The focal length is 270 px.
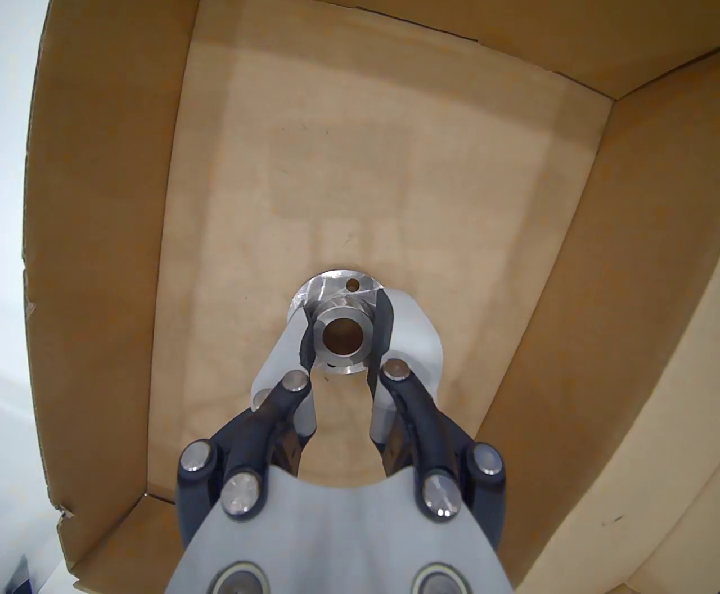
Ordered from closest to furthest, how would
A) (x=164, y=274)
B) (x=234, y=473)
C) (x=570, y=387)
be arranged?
(x=234, y=473), (x=570, y=387), (x=164, y=274)

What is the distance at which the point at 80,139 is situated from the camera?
85 mm

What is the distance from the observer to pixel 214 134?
129 mm

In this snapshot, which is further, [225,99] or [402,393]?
[225,99]

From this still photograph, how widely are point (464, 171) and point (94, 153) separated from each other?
152 millimetres

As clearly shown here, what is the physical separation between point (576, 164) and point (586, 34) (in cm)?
5.6

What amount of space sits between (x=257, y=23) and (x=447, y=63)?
90mm

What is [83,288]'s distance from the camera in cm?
10.4

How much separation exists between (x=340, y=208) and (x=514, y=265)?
0.095m

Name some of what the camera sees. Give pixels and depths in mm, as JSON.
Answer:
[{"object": "metal flanged bushing", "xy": [332, 289], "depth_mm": 127}]

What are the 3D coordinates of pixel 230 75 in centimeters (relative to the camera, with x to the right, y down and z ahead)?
(-5.7, -10.7, 12.2)

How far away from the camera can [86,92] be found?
3.17 inches

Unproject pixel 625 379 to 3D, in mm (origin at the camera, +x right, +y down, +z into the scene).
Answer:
(101, 29, 93)

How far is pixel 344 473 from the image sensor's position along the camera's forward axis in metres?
0.175

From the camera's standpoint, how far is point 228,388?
0.164 metres

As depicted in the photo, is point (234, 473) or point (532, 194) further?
point (532, 194)

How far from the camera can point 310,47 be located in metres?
0.117

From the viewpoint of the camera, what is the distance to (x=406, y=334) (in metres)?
0.100
